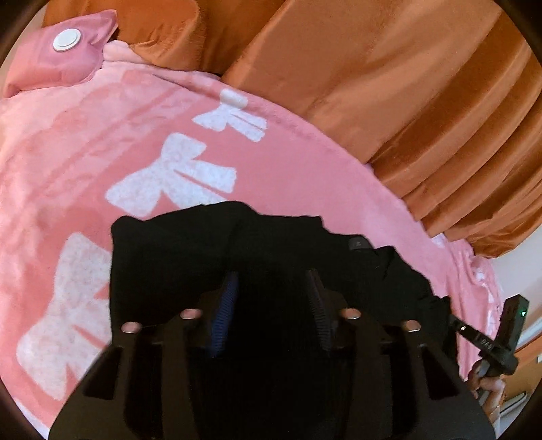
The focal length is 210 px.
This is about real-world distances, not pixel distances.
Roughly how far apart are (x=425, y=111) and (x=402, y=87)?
0.07 m

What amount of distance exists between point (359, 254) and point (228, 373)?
171 mm

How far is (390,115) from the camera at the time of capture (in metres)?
0.28

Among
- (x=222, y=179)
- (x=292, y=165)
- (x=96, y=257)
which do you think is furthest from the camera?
(x=292, y=165)

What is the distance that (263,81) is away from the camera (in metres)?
0.27

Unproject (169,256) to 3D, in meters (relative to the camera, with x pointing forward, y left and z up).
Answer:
(0.118, 0.062, -0.021)

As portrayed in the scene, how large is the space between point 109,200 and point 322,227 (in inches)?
7.39

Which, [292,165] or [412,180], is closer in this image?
[292,165]

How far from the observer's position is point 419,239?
35.9 cm

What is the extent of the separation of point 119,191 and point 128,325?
105 mm

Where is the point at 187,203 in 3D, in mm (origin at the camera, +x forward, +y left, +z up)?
(152, 63, 14)

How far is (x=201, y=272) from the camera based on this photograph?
0.400 feet

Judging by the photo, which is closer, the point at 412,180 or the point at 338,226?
the point at 338,226

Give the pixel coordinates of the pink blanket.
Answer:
[68, 152]

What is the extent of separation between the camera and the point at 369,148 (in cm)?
34.1

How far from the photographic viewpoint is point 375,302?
0.18 meters

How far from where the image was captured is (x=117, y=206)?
11.9 cm

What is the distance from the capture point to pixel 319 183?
10.16 inches
